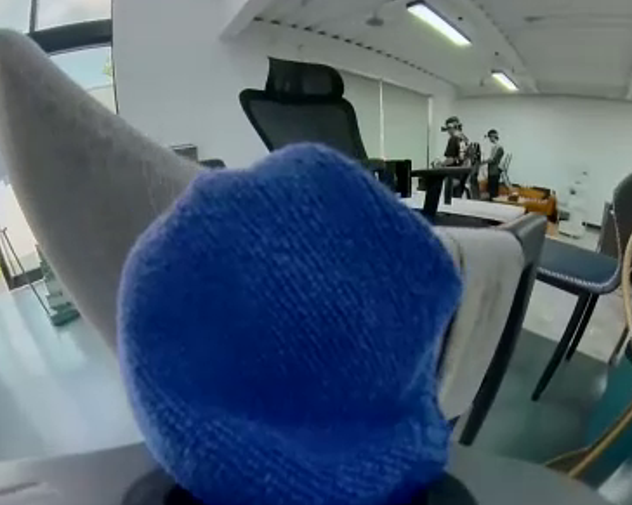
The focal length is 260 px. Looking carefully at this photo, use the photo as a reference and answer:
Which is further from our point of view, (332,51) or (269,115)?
(332,51)

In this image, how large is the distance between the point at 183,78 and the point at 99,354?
2.873 m

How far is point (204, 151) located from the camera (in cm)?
285.6

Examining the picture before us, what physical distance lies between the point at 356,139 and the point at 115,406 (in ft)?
4.597

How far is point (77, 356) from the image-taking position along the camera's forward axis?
3.158ft

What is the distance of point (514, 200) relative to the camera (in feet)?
11.836

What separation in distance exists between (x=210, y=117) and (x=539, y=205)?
558.8cm

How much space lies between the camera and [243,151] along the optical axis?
3.146 m

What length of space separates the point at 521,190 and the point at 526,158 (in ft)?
2.171

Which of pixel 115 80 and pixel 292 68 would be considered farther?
pixel 115 80

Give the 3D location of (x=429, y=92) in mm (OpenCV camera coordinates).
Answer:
(2324, -3336, 4902)

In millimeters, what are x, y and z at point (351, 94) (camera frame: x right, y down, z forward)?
(582, -2579, 4030)

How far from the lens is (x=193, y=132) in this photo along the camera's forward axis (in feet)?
8.959

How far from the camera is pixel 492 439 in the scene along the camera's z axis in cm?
56.2

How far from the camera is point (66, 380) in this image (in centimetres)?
79.9

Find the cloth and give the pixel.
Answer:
(285, 339)

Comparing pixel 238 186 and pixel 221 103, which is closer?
pixel 238 186

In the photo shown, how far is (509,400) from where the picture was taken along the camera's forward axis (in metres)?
0.669
